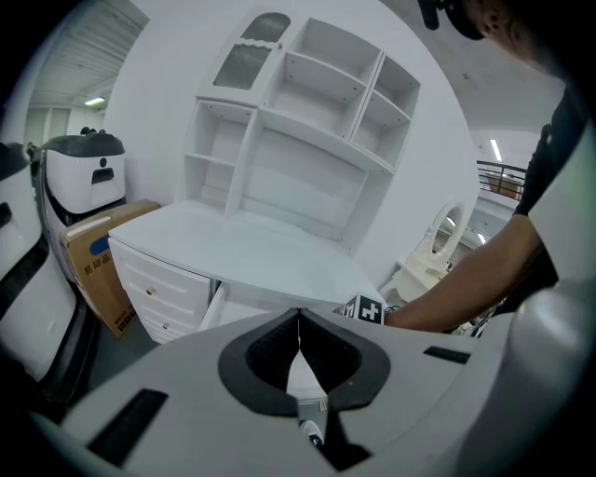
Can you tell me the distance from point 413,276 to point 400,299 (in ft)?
0.88

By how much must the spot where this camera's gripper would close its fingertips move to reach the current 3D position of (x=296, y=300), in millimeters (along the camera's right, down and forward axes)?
(-11, 146, 326)

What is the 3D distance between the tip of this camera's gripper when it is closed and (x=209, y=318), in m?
0.28

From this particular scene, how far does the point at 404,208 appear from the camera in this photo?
934mm

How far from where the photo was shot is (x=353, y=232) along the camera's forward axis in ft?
2.75

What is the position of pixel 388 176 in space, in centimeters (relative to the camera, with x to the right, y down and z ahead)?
(47.9, -33.0, 62.8)

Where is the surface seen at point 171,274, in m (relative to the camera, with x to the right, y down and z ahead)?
(-0.328, 0.092, 0.290)

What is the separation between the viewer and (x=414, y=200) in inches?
36.12

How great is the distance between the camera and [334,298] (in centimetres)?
41.0

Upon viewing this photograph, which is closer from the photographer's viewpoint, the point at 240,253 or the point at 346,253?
the point at 240,253

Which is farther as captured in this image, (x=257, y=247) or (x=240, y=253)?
(x=257, y=247)

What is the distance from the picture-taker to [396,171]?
0.59 m

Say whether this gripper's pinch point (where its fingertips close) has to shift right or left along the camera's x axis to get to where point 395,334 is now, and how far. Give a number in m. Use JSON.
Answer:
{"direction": "right", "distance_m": 0.045}

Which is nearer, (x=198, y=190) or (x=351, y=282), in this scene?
(x=351, y=282)

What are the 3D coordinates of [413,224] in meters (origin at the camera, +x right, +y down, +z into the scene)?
(1.000, -0.123, 1.016)

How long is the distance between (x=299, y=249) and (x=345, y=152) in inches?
21.34

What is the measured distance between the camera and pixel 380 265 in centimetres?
114.5

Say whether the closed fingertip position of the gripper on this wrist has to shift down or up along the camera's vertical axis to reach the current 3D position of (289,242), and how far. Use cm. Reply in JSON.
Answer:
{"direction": "up", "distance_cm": 3.7}

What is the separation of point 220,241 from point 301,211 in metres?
0.55

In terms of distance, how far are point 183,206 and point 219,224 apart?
241mm

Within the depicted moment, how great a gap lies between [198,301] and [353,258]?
75.7 cm

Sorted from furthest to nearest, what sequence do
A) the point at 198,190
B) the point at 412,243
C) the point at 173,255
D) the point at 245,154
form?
the point at 412,243
the point at 198,190
the point at 245,154
the point at 173,255

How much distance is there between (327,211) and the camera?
89.6 cm

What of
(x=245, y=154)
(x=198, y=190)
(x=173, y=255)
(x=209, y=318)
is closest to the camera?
(x=209, y=318)

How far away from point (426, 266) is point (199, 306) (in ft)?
5.59

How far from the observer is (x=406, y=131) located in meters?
0.51

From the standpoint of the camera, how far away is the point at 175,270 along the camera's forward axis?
289mm
